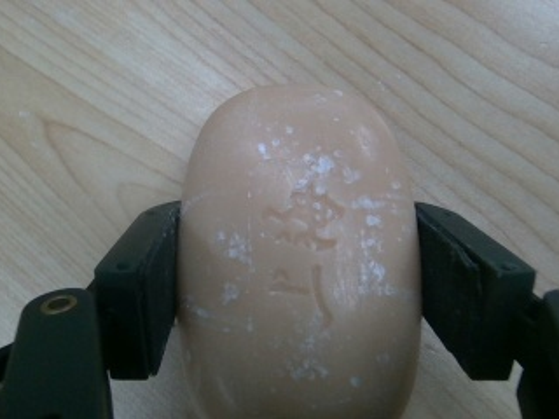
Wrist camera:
Measured from the camera, the peach soap bar located at [301, 262] is 69mm away.
Seen from the camera, of pixel [381, 341] and pixel [448, 144] the further one is pixel [448, 144].
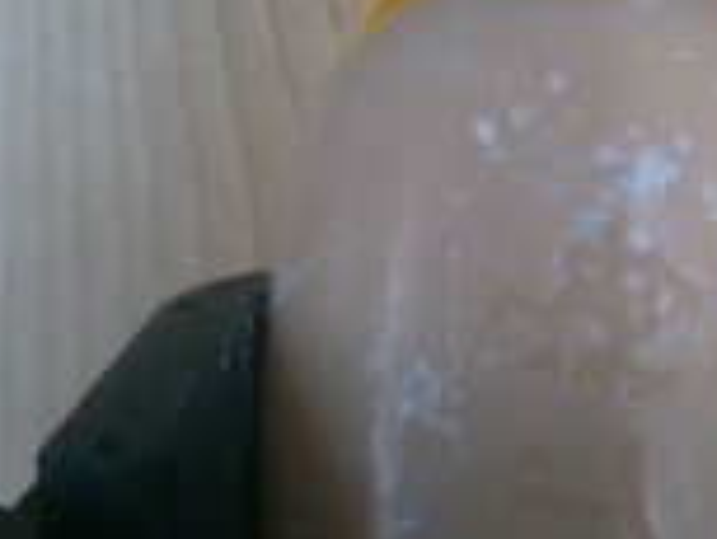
Measured from the camera, pixel [644, 133] is 71mm away.
